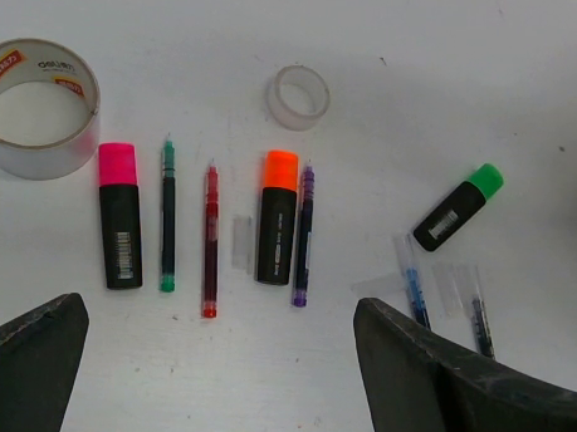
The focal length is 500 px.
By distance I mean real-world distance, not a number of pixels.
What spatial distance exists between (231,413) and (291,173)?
18.3cm

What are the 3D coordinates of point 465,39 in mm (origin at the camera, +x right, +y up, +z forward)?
(177, 177, 531)

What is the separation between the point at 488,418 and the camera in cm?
7.3

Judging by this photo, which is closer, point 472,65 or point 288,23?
point 288,23

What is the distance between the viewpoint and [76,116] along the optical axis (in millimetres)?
359

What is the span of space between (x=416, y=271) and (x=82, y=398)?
0.275 metres

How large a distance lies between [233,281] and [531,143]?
1.110ft

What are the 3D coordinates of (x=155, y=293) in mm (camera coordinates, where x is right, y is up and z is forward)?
(-94, -54, 337)

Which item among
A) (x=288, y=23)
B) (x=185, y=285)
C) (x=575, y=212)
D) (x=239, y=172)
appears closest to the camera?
(x=185, y=285)

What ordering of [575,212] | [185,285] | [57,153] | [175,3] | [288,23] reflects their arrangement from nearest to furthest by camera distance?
1. [57,153]
2. [185,285]
3. [175,3]
4. [288,23]
5. [575,212]

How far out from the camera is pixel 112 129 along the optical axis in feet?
1.200

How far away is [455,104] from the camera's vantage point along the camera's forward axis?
496 mm

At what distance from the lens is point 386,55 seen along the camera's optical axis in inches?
19.14

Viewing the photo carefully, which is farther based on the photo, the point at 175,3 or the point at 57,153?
the point at 175,3

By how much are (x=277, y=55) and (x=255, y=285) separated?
20.7 centimetres

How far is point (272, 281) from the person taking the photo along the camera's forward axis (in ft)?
1.186

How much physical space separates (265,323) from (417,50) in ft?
1.021

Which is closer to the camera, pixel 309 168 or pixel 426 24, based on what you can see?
pixel 309 168

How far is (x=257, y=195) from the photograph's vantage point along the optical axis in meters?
0.390

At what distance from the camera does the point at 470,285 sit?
43.4cm

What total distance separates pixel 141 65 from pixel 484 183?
307 millimetres

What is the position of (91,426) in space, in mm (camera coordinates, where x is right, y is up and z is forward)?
(-126, -134, 294)

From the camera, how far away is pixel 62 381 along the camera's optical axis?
0.408 feet
